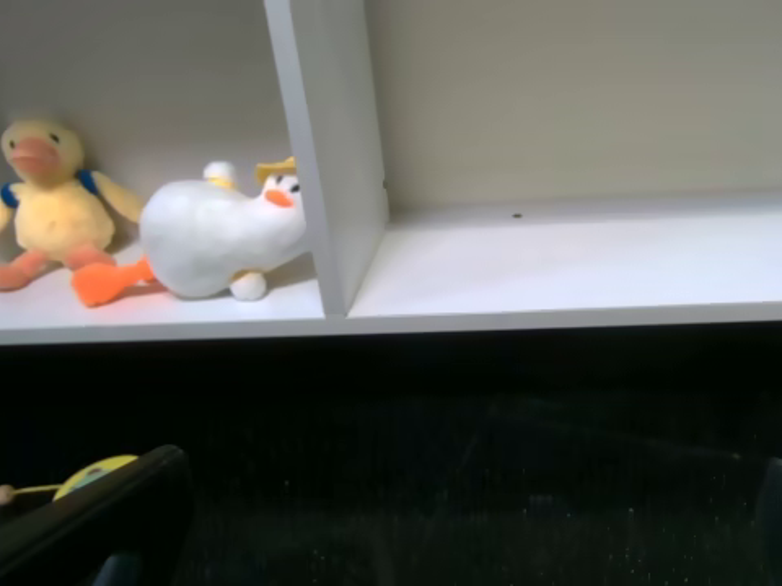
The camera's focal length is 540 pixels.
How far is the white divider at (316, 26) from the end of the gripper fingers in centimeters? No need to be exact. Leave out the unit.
26
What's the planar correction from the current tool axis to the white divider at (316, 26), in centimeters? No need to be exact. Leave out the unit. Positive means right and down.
(-7, -7)
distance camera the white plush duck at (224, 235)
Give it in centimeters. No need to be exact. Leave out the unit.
33
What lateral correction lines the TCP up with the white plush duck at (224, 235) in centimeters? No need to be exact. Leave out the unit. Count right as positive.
-14
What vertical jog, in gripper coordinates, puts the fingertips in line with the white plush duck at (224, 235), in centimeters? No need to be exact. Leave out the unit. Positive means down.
5
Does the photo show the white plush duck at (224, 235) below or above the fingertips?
above
